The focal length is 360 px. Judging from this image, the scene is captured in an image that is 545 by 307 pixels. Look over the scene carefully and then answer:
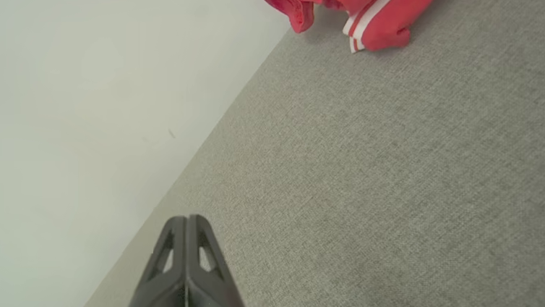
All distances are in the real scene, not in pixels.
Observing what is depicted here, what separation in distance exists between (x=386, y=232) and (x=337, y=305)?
0.046 metres

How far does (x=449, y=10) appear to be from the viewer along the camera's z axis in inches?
9.98

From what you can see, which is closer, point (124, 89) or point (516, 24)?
point (516, 24)

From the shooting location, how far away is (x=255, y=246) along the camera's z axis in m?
0.265

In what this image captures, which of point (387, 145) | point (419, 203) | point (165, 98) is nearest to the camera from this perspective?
point (419, 203)

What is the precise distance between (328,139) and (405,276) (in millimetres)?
118

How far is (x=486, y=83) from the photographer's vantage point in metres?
0.204

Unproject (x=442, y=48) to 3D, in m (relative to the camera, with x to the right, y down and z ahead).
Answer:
(0.098, -0.061, 0.240)

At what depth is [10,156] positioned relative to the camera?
544mm

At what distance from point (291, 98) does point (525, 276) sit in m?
0.236

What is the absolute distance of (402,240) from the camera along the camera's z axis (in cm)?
18.8

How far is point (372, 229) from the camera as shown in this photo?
0.661ft

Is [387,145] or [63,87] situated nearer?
[387,145]

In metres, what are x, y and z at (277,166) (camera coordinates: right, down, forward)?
(0.004, 0.011, 0.302)

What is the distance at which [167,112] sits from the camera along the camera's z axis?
588mm

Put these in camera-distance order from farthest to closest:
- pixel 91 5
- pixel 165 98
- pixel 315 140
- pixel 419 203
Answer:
pixel 165 98 > pixel 91 5 > pixel 315 140 > pixel 419 203

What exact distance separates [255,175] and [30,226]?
1.805ft

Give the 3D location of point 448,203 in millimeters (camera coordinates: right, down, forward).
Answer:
(80, 24, 183)

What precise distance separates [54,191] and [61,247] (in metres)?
0.138

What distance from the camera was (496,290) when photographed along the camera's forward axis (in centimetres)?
15.2

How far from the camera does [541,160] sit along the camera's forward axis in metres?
0.166

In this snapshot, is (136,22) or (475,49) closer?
(475,49)

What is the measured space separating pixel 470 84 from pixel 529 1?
0.051m
